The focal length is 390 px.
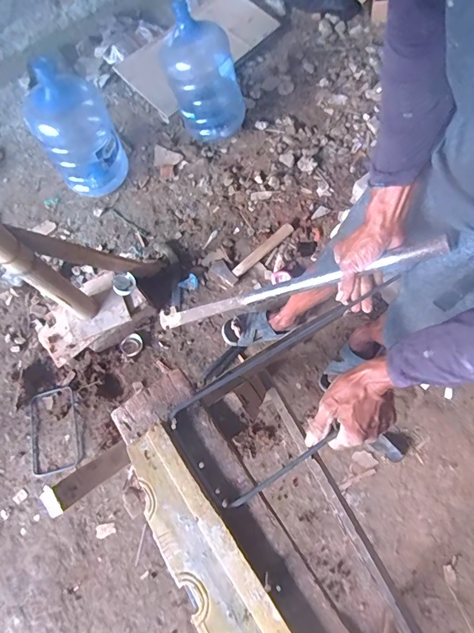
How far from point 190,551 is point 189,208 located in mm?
1433

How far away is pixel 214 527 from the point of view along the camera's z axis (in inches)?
18.58

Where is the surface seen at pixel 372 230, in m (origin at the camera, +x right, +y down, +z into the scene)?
(0.184, -0.116, 0.525)

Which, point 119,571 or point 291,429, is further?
point 119,571

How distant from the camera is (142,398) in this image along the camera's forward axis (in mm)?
547

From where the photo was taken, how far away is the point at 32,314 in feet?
4.820

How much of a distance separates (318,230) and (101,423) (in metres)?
1.103

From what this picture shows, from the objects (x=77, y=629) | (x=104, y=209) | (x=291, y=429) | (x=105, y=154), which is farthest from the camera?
(x=104, y=209)

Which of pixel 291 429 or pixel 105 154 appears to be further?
pixel 105 154

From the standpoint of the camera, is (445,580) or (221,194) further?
(221,194)

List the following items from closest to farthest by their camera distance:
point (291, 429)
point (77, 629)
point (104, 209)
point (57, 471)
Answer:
point (291, 429), point (77, 629), point (57, 471), point (104, 209)

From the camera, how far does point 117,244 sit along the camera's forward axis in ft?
5.277

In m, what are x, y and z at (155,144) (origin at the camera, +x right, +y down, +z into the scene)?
(-0.381, -0.806, 1.810)

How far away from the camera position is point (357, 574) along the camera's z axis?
3.720ft

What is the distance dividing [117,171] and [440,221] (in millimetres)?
1493

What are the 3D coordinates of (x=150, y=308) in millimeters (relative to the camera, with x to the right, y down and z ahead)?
(-322, -31, 1443)

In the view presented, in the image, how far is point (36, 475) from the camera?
4.100 ft

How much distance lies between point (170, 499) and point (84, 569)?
0.903 meters

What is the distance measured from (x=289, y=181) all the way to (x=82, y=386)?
3.945 ft

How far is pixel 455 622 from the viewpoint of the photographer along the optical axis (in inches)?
43.95

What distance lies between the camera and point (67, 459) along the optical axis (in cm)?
127.2

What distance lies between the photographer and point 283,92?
2017 mm

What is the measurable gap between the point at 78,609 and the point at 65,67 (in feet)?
7.262
